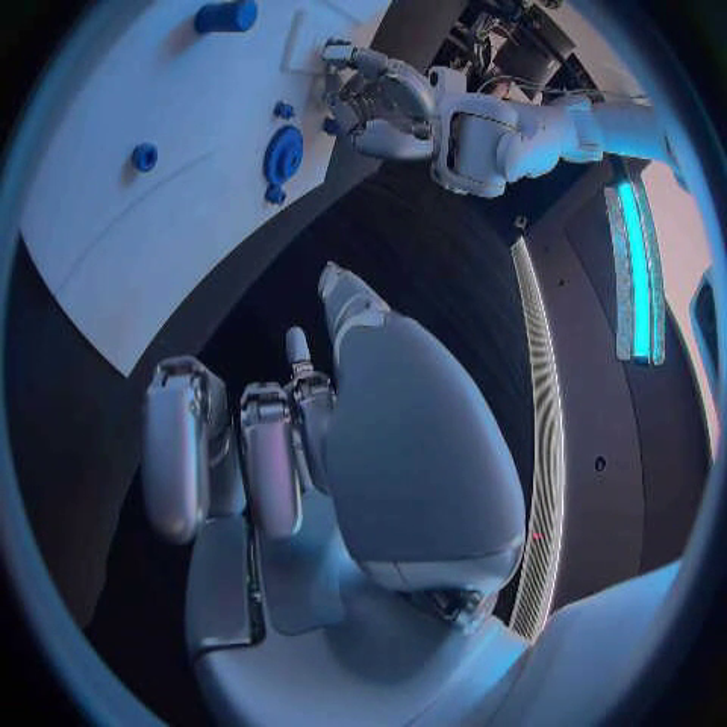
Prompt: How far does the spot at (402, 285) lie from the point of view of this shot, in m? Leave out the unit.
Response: 0.987

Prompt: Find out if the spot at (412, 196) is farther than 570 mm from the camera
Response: Yes.

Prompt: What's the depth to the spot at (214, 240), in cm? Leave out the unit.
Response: 17.2

